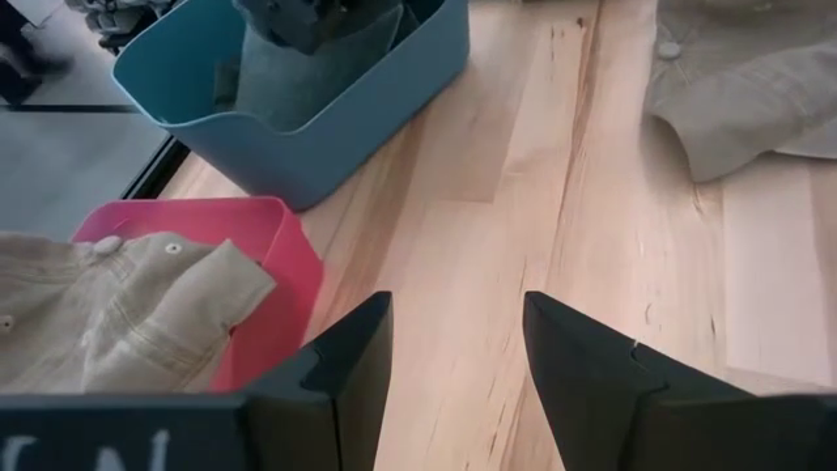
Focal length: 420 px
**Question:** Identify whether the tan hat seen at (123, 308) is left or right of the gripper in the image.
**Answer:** Left.

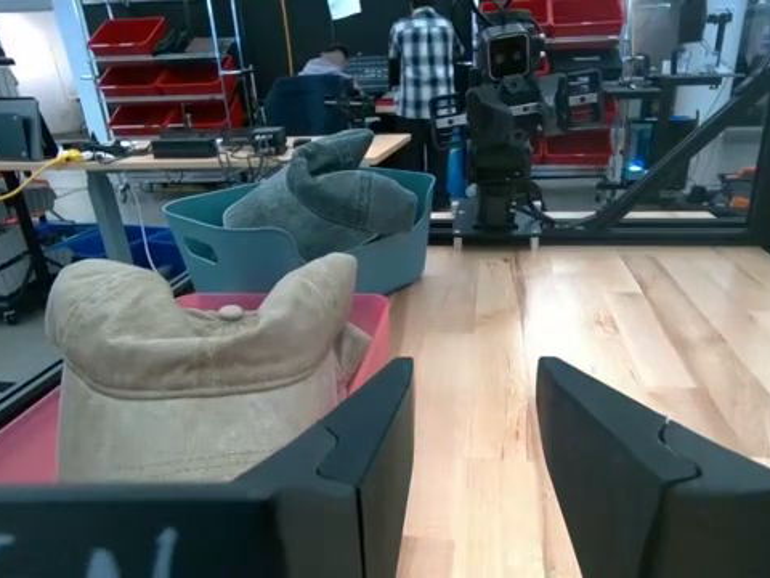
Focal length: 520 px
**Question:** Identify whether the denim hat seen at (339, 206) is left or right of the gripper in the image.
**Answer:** Left.

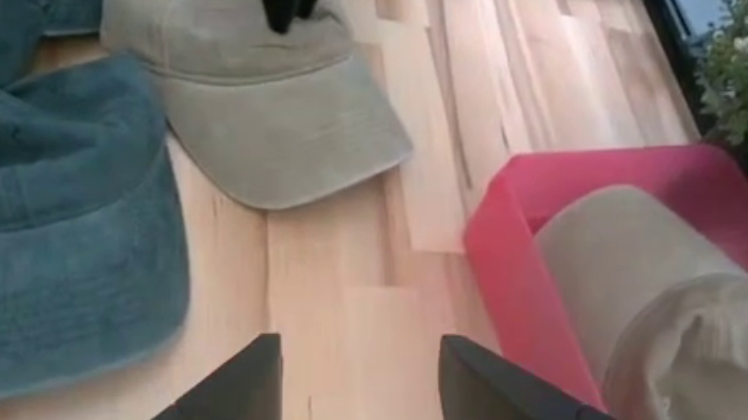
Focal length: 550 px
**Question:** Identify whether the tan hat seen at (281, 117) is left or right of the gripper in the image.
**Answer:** Left.

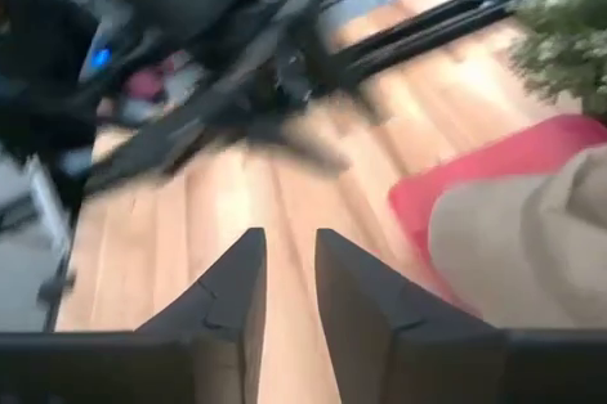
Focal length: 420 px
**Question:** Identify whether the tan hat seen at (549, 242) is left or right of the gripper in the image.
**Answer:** Right.

